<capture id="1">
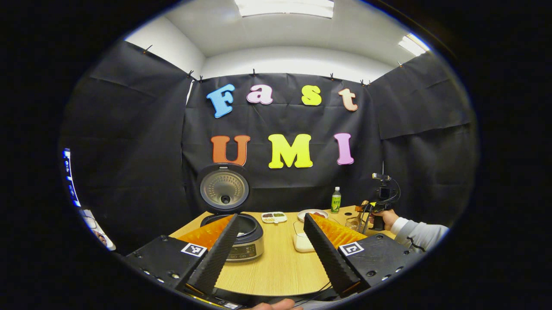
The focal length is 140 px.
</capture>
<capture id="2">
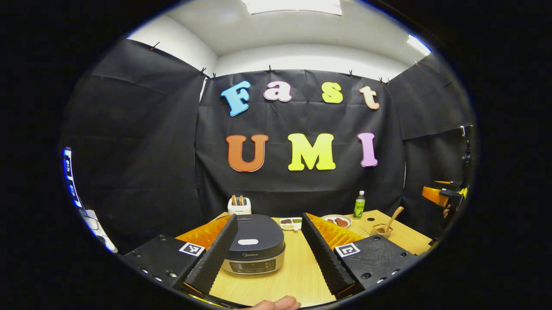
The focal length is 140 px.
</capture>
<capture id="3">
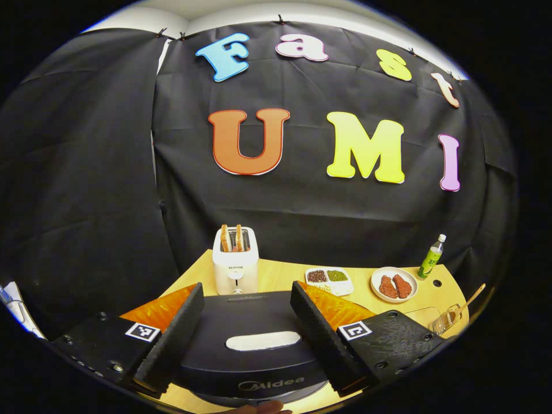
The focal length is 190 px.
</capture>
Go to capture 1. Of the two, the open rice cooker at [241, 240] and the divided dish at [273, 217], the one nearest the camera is the open rice cooker.
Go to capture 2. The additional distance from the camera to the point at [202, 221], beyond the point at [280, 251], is 63.0 centimeters.
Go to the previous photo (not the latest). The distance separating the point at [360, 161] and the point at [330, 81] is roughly 80.4 centimeters.
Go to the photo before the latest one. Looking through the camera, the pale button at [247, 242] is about 26.7 centimeters away.
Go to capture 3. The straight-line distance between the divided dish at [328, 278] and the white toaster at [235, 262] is 32.8 centimeters.
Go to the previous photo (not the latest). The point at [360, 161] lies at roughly 88.5 centimeters from the camera.
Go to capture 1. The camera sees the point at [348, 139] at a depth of 102.7 centimeters.
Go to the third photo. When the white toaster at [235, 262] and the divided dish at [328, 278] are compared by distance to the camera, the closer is the white toaster.
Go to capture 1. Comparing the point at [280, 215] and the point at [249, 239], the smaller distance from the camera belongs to the point at [249, 239].
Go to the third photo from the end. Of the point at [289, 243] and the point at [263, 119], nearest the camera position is the point at [289, 243].
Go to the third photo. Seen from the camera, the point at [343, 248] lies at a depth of 73.6 centimeters.
